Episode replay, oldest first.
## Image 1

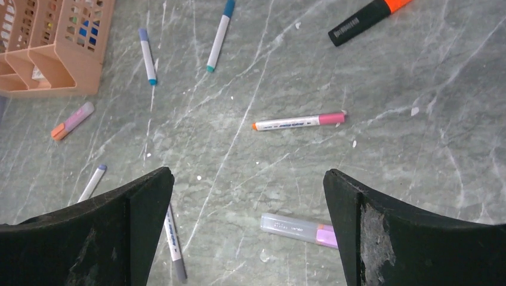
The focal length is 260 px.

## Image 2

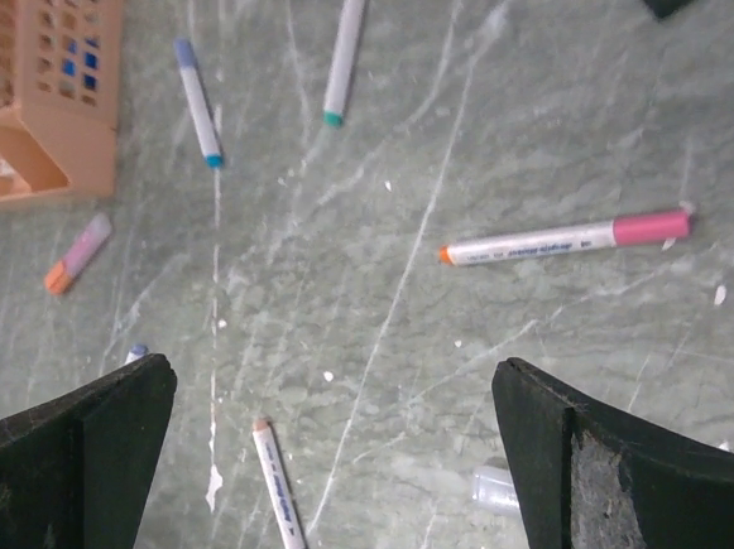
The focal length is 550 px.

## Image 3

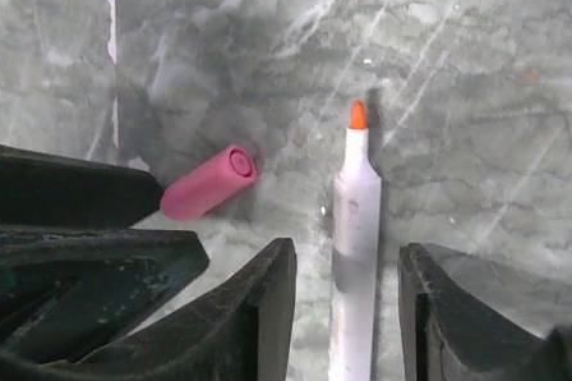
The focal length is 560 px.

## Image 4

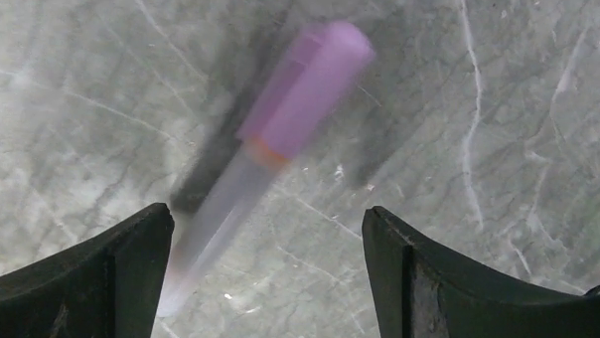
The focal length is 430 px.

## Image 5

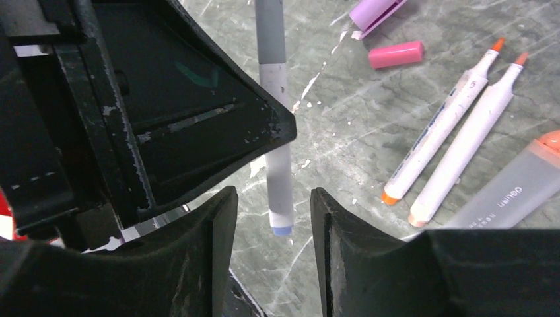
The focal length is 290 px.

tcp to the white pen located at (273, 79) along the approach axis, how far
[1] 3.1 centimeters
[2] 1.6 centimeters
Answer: 1
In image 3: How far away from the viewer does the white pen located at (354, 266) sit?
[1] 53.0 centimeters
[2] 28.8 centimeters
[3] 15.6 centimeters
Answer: 3
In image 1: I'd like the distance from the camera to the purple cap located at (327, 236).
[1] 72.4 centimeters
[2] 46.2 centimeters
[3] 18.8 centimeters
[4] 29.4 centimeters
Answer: 4
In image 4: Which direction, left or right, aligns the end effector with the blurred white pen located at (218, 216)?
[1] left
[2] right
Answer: 1
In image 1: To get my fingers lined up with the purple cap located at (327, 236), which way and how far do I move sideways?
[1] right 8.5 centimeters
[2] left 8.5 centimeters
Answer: 1
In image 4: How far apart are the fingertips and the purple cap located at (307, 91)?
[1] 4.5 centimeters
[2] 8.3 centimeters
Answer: 1
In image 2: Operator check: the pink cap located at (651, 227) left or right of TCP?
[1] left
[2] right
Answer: 2
